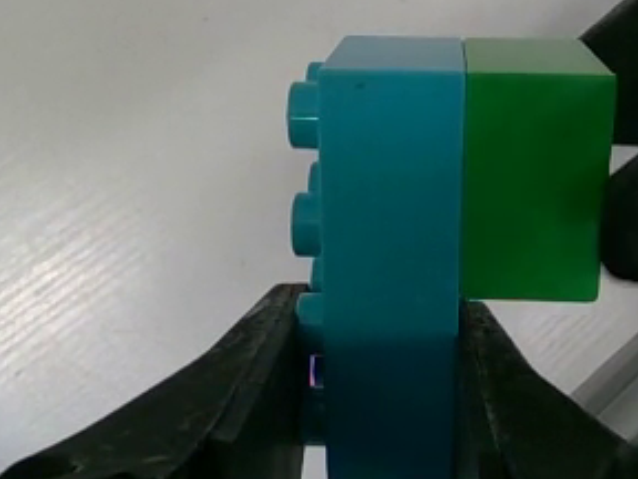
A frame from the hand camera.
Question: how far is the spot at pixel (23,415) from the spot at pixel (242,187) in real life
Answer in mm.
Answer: 128 millimeters

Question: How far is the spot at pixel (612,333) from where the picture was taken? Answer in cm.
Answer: 41.0 centimeters

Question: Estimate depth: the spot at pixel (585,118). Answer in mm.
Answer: 110 millimeters

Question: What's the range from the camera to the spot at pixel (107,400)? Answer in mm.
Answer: 371 millimeters

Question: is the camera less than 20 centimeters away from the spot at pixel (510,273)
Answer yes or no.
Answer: Yes

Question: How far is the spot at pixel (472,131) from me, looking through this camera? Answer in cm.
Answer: 11.1 centimeters

